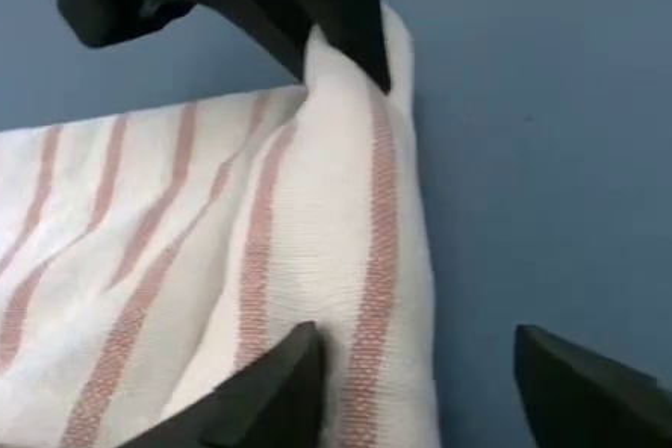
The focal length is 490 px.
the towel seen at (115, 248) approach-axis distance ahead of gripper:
5.8 centimeters
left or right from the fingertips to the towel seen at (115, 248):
Left
